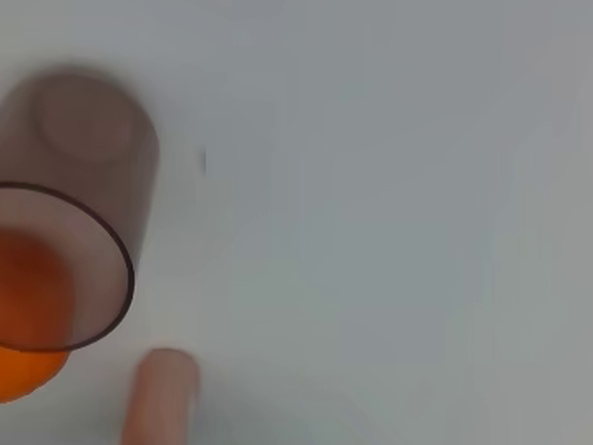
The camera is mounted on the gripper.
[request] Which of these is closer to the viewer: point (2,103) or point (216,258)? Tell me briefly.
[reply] Point (2,103) is closest.
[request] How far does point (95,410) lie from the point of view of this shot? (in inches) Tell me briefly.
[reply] That's 20.1 inches.
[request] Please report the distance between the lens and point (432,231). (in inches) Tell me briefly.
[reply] The depth is 17.6 inches.
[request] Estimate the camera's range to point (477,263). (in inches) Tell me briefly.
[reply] It's about 17.9 inches away.
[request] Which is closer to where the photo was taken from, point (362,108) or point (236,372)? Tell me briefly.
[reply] Point (362,108) is nearer.
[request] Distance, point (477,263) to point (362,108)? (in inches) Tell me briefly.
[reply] 3.7 inches or so.
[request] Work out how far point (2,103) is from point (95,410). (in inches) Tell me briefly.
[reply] I'd say 7.2 inches.
